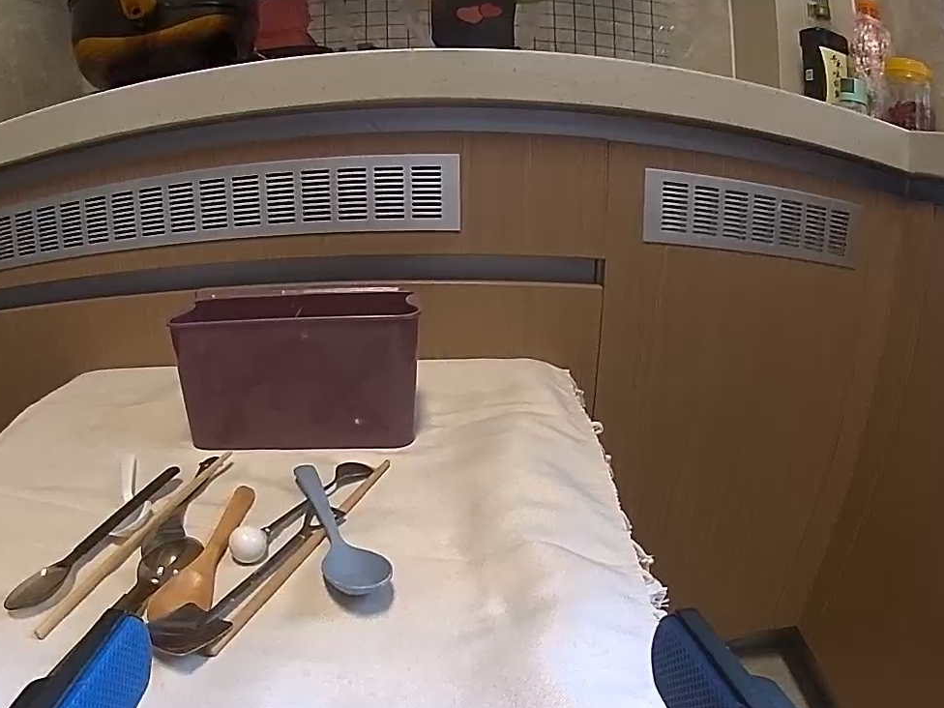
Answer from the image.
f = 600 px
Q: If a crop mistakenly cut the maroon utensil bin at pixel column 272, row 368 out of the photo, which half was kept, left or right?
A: Right.
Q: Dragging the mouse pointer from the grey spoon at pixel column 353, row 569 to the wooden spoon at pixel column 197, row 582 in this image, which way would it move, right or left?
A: Left.
